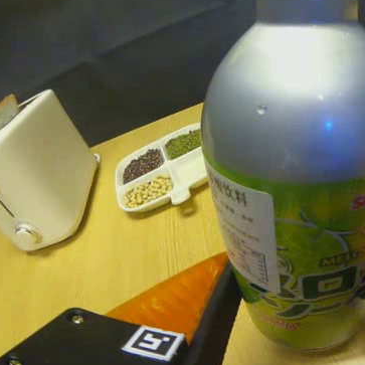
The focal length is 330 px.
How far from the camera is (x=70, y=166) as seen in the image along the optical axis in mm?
424

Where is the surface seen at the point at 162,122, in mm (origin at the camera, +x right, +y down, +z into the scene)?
(-38, -119, 579)

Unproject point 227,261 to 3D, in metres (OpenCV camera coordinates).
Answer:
(0.018, 0.041, 0.145)

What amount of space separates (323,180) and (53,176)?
355mm

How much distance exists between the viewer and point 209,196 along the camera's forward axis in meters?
0.34

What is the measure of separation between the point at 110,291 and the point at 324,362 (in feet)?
0.63

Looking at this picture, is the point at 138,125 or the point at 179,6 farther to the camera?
the point at 138,125

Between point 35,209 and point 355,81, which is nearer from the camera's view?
point 355,81

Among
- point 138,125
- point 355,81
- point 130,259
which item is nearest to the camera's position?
point 355,81

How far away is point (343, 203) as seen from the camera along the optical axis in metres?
0.07

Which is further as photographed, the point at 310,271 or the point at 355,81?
the point at 310,271

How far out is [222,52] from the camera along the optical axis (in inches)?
23.42

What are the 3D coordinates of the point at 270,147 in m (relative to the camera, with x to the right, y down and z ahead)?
(0.020, -0.009, 0.072)

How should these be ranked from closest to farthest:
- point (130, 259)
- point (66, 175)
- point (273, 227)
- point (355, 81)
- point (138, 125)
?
1. point (355, 81)
2. point (273, 227)
3. point (130, 259)
4. point (66, 175)
5. point (138, 125)

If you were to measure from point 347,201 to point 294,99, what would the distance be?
0.106ft

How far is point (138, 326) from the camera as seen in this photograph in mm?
91

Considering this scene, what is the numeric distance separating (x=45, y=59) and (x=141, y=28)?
8.30 inches

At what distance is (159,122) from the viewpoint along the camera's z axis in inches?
22.79

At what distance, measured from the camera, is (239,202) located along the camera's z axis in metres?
0.09

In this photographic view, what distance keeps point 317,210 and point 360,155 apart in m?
0.02

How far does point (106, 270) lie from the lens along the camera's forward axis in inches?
12.36

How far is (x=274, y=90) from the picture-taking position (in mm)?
69

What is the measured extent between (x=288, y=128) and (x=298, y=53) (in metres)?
0.02
